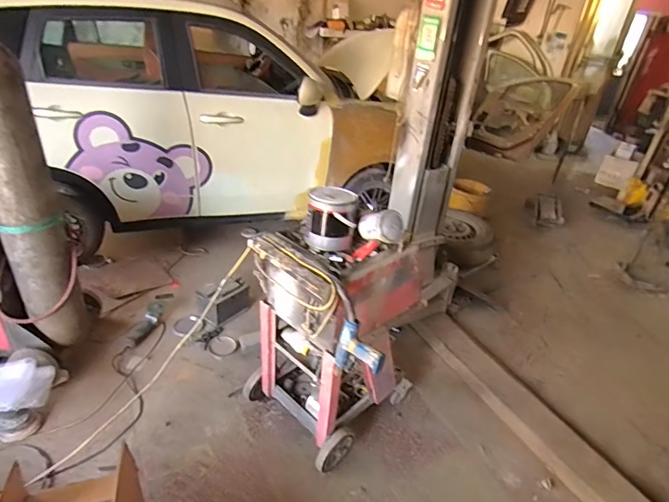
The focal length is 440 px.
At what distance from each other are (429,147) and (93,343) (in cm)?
190.4

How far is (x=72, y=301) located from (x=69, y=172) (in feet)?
2.810

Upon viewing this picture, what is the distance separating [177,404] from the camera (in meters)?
1.906

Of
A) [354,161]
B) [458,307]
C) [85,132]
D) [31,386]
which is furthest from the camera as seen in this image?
[354,161]

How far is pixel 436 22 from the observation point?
1.882 metres

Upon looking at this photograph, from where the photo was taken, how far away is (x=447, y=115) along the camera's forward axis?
2121 mm

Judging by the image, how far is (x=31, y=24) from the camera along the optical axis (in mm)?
2071

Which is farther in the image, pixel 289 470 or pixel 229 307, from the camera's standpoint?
pixel 229 307

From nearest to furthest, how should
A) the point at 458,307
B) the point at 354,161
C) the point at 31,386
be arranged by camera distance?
1. the point at 31,386
2. the point at 458,307
3. the point at 354,161

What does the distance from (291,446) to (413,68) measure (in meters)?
1.742

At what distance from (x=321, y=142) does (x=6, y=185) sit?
1.688m

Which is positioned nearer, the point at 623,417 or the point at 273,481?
the point at 273,481

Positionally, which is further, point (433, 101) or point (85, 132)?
point (85, 132)

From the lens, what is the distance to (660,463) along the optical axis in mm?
1795

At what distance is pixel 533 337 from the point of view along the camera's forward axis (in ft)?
8.128

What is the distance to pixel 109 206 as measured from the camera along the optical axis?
8.500 ft

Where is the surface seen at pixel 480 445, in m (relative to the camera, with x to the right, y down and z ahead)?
(0.610, 0.813, 1.843)

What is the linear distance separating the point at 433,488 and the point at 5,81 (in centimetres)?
204.7

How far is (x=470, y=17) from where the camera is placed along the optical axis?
6.454 feet

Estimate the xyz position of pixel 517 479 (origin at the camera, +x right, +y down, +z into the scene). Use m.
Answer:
(0.701, 0.877, 1.690)

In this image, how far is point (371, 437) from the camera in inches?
71.28

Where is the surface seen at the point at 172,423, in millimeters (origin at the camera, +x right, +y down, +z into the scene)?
(-681, 722, 1846)

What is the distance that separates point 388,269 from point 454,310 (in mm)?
1289
